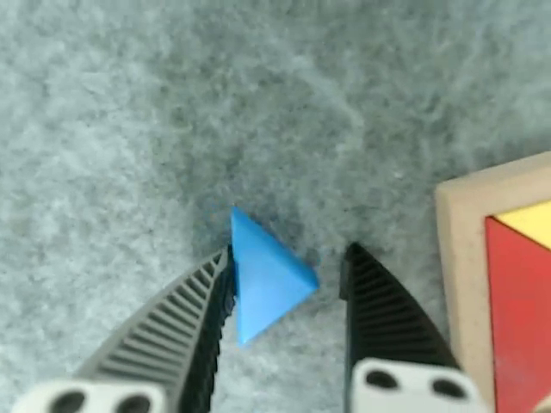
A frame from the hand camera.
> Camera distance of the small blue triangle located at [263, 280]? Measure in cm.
11.4 centimeters
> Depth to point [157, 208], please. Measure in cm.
11.2 centimeters
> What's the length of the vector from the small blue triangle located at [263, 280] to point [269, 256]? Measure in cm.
0.8 centimeters
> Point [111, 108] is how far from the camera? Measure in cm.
10.1 centimeters
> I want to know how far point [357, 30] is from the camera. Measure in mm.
95 millimeters
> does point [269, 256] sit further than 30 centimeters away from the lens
No
